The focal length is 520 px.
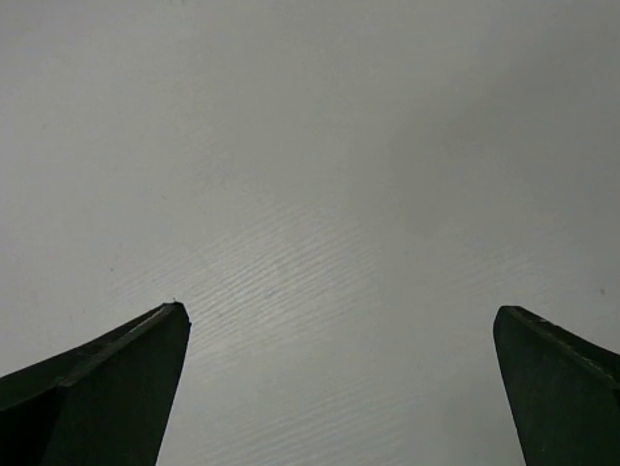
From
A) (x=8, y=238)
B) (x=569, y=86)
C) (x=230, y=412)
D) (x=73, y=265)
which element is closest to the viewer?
(x=569, y=86)

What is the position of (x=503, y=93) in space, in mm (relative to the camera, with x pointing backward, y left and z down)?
(-311, -117, -85)

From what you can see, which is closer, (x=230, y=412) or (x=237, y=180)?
(x=230, y=412)

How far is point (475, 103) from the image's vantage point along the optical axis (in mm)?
315

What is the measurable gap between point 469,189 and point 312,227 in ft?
0.327

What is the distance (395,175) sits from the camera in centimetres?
32.3

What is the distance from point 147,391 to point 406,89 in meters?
0.265

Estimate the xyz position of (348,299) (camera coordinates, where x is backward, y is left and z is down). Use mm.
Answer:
(-316, -24, 41)

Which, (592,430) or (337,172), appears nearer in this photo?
(592,430)

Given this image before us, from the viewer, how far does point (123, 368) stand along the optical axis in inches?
4.34

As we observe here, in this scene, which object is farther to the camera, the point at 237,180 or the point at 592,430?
the point at 237,180

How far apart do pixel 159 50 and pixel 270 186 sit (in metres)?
0.151

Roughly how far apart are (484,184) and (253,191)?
150mm

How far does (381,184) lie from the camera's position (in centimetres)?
32.4

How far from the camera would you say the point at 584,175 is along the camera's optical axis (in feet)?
0.937

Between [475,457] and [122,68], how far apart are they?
37.1cm

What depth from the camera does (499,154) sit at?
30.4 cm

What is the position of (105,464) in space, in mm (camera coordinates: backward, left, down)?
(-101, 40, 45)

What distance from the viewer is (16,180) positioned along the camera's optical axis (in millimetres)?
426

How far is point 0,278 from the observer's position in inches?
16.12

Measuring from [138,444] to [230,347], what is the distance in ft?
0.721

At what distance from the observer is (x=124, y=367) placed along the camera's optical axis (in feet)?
0.364

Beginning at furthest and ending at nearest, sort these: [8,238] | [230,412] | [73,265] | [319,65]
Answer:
1. [8,238]
2. [73,265]
3. [319,65]
4. [230,412]
